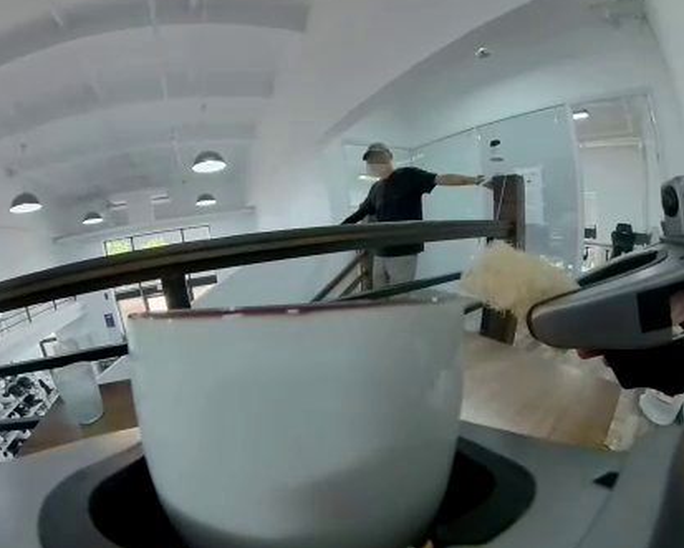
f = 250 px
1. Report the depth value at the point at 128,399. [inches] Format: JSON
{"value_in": 13}
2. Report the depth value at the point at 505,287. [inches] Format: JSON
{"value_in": 6}
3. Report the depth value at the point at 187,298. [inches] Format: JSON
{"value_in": 21}
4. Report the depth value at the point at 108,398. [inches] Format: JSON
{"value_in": 13}
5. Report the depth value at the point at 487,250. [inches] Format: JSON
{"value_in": 7}
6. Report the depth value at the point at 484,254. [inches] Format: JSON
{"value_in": 7}
